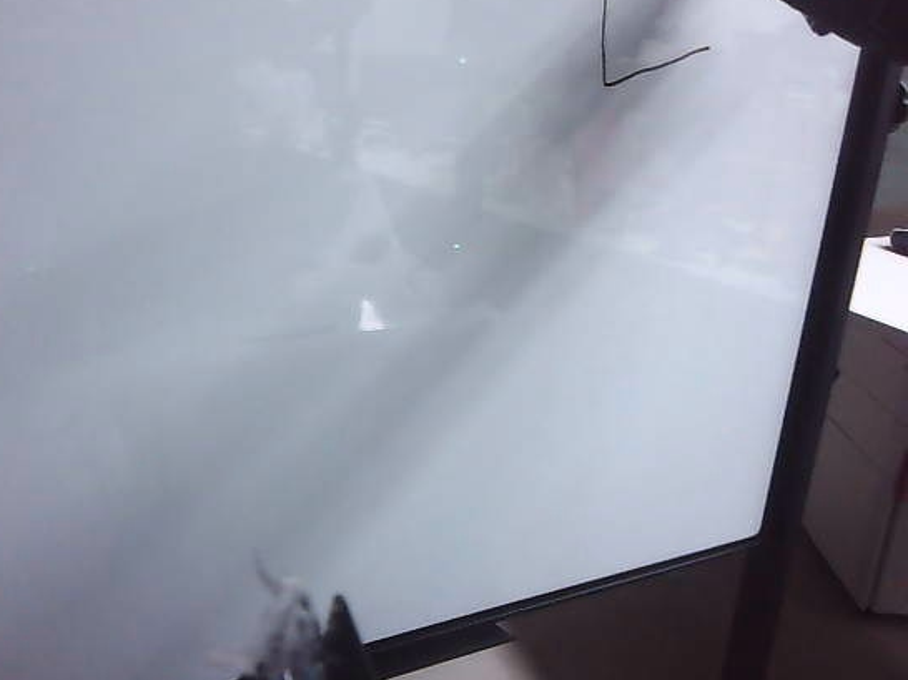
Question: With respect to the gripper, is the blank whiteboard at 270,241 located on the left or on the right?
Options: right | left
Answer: left

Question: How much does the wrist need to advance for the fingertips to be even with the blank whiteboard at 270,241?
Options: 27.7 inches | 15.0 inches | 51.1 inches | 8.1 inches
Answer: 15.0 inches

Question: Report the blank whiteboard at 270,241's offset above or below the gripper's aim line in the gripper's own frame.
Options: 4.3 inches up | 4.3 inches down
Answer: 4.3 inches down

